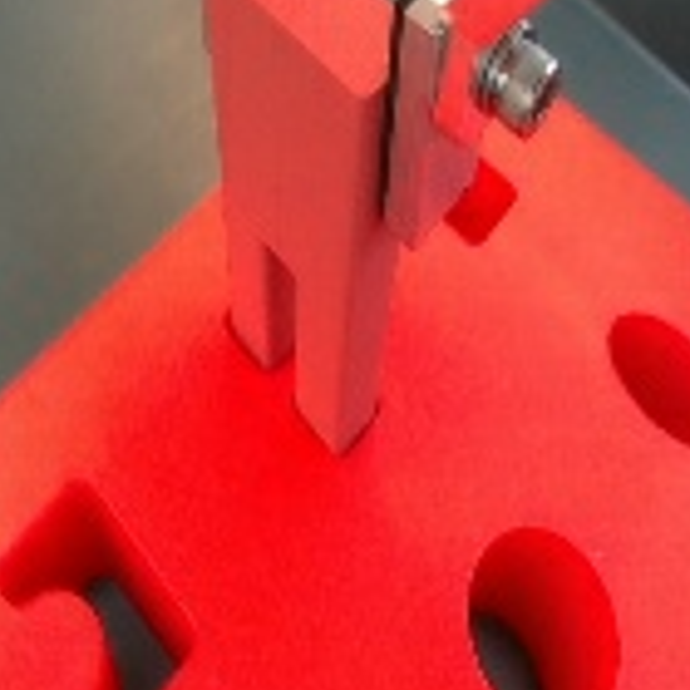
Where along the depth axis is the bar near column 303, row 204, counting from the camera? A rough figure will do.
about 14 cm
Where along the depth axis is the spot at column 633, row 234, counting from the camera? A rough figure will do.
about 24 cm
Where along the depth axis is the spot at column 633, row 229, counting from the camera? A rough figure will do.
about 24 cm
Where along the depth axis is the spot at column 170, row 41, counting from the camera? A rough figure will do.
about 31 cm
